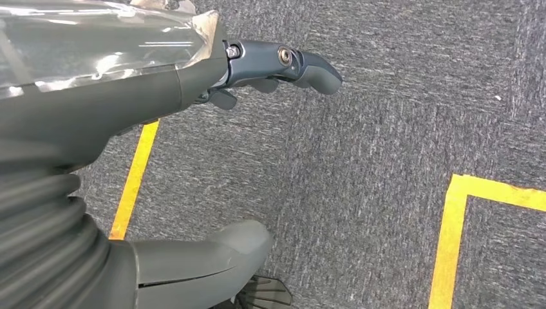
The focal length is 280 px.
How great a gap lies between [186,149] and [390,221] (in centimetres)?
31.2

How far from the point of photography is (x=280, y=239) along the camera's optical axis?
38.3 cm

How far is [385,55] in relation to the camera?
16.97 inches

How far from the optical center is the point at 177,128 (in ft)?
1.41

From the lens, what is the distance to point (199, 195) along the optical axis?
407mm

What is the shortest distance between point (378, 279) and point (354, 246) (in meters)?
0.05

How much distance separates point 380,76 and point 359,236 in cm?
24.1

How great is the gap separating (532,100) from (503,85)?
4.3 centimetres

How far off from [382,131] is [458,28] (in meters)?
0.22

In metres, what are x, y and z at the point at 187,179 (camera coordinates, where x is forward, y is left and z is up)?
(0.413, 0.130, -0.034)

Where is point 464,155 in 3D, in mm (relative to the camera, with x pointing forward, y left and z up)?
(389, -269, 2)

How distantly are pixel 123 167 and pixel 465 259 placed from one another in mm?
504

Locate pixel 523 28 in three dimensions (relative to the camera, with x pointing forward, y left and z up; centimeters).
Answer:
(42.4, -38.5, 19.9)

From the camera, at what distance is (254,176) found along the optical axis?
405mm

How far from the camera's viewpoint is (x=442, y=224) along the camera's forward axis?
14.60 inches

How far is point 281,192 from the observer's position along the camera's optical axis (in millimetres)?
396

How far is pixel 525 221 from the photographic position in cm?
36.4

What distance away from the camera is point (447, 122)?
15.79 inches
